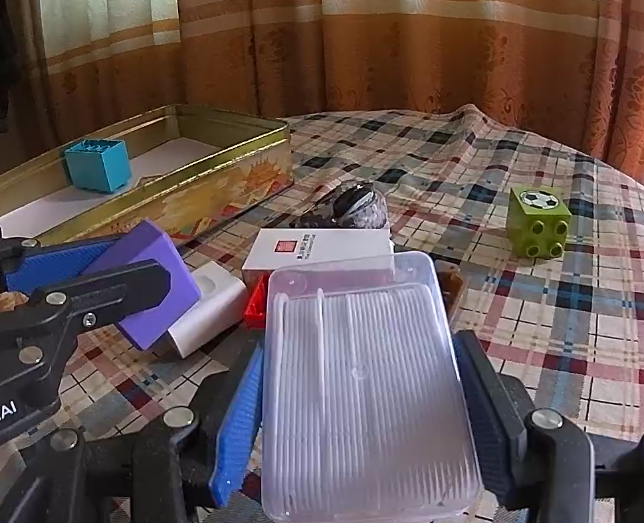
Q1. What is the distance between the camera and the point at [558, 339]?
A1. About 17.0 cm from the camera.

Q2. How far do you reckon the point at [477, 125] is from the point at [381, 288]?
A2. About 35.2 cm, straight-line.

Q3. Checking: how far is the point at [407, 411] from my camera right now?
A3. Looks like 9.6 cm.

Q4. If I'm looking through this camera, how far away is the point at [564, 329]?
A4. About 17.4 cm from the camera.

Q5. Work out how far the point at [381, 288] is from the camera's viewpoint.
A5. Around 12.2 cm.

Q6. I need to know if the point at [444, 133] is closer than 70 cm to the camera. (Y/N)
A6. Y

